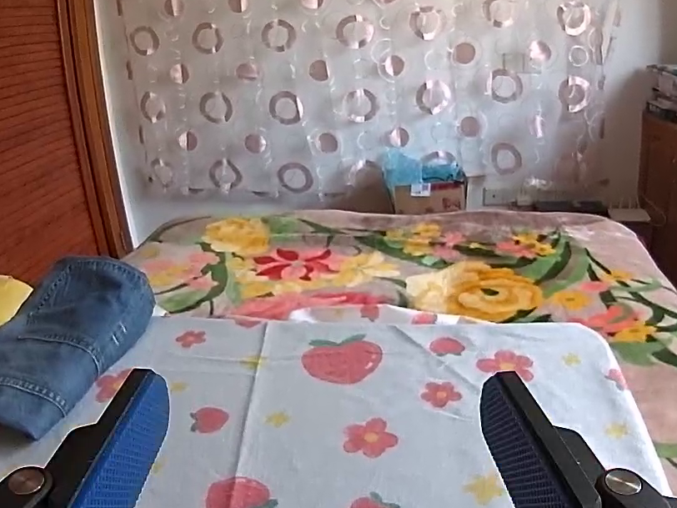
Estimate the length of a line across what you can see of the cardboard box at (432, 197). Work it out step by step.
Real size ~ 28.6 cm
Endpoints: (392, 201), (465, 195)
Size in the image = sqrt((465 - 392)**2 + (201 - 195)**2) = 73 px
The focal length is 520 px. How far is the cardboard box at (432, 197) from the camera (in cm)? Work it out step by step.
Depth = focal length * real size / size in the image = 520 * 28.6 / 73 = 203.7 cm
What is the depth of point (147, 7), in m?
2.044
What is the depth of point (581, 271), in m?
1.160
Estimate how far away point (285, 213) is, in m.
1.618
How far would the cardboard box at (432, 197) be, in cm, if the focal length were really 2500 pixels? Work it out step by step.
Depth = focal length * real size / size in the image = 2500 * 28.6 / 73 = 979.5 cm
